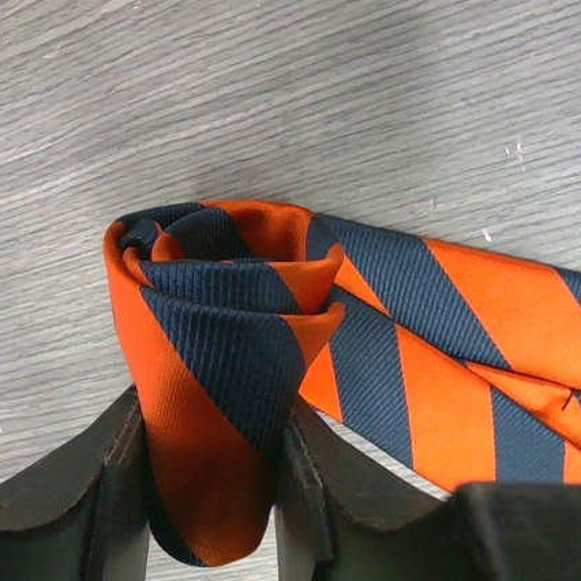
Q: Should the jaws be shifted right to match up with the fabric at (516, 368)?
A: yes
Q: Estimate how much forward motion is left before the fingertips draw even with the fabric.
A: 0.7 in forward.
